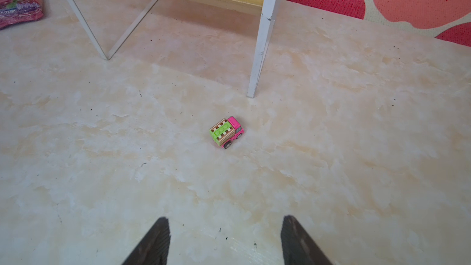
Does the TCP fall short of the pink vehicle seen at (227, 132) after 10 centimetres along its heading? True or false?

True.

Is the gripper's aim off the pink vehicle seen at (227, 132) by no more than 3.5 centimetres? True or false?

False.

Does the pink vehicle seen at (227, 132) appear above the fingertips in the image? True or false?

True.

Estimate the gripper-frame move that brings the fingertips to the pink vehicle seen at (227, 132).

Right by 0.7 centimetres, down by 6.6 centimetres and forward by 18.0 centimetres.

